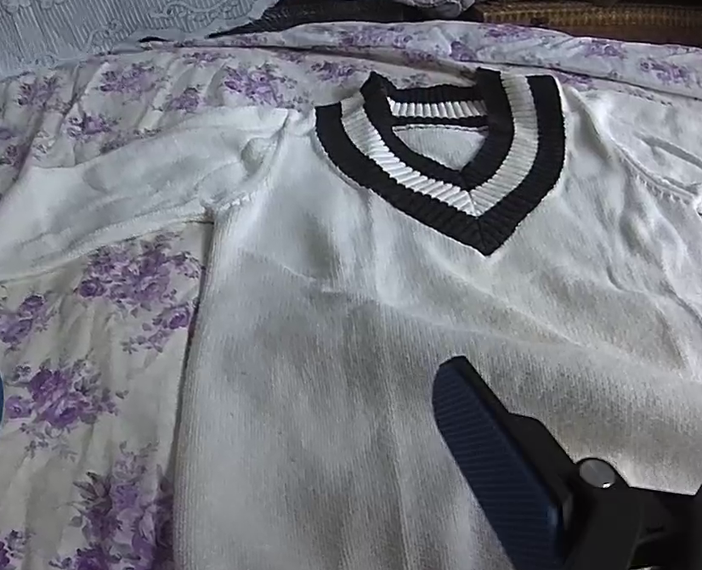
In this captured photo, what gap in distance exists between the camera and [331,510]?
190 mm

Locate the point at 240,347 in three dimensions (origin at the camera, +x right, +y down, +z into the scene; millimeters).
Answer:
(-53, 31, 250)

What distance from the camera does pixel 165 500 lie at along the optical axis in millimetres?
190

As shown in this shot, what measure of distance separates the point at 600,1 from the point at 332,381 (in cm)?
70.0

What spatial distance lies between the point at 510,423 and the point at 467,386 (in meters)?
0.016

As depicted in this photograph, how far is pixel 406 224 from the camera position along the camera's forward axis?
1.084ft

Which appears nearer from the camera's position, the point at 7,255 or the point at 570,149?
the point at 7,255

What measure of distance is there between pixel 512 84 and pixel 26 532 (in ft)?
1.507

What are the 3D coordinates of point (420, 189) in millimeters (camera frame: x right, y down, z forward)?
(50, -65, 361)

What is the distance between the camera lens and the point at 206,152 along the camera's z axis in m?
0.395

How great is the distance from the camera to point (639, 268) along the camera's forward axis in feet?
0.915

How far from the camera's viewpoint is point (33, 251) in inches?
12.16

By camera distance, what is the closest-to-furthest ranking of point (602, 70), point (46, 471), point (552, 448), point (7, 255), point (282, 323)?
point (552, 448), point (46, 471), point (282, 323), point (7, 255), point (602, 70)

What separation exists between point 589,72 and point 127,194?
0.433 metres

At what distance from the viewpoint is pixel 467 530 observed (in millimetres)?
180

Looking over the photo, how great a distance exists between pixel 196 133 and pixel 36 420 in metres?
0.274

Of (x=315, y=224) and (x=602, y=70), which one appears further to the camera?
(x=602, y=70)

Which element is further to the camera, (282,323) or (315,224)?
(315,224)

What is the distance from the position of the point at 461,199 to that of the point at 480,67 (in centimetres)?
16.8

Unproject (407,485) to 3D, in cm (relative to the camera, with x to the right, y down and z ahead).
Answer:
(2.6, 7.9, 19.7)

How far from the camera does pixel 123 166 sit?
385mm

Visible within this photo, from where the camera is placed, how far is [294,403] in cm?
22.8

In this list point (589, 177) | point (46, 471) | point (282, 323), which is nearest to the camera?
point (46, 471)
